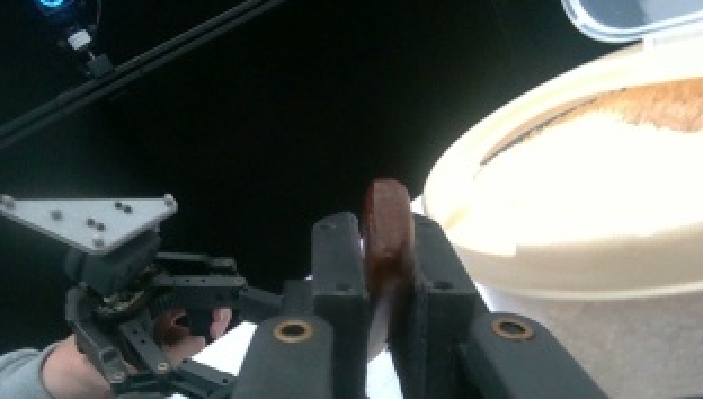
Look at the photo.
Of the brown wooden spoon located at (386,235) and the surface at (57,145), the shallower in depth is the brown wooden spoon located at (386,235).
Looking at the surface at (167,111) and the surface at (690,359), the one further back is the surface at (167,111).
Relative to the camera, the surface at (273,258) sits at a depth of 127.3 centimetres.
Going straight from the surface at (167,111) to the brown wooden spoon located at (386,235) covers 112.6 centimetres.
